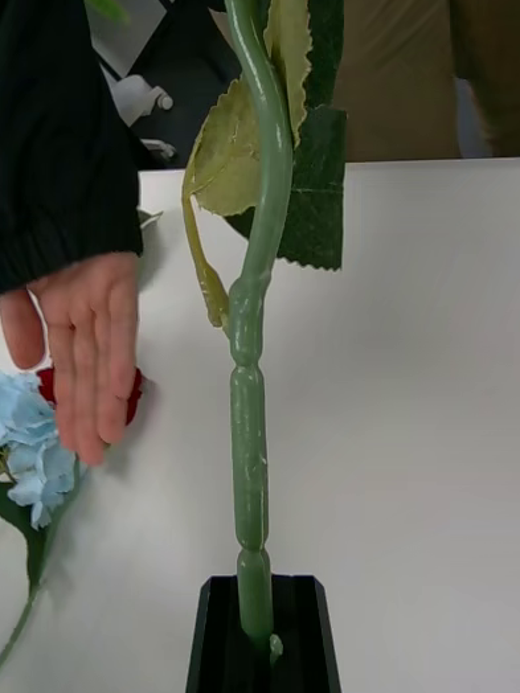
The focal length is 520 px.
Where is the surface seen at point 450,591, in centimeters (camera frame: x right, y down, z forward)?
(9.9, 12.7, 27.2)

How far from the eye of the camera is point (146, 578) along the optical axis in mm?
379

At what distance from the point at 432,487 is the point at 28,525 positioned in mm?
321

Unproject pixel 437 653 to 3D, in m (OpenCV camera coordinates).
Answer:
(0.089, 0.155, 0.264)

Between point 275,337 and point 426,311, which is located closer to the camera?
point 426,311

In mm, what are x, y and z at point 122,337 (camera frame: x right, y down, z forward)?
(-91, -6, 344)

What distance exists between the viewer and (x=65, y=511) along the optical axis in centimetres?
45.5

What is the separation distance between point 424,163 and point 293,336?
17.0cm

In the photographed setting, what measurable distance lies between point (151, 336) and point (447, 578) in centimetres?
32.5

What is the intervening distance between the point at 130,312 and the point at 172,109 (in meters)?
2.182

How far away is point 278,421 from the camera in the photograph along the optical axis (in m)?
0.375

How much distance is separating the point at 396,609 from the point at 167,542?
173 millimetres

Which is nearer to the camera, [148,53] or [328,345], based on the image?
[328,345]

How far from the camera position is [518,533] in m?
0.266

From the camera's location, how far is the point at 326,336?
38.4 centimetres

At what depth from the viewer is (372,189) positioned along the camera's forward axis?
0.419 m

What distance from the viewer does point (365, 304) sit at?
14.79 inches

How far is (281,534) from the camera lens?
0.336 m

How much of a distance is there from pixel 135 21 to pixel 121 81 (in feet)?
1.335

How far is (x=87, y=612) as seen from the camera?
39.5 cm

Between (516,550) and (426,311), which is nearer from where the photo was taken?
(516,550)

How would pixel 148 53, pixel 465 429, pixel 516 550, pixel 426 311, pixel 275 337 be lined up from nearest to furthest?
pixel 516 550
pixel 465 429
pixel 426 311
pixel 275 337
pixel 148 53

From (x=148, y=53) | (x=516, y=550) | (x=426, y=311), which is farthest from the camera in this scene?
(x=148, y=53)
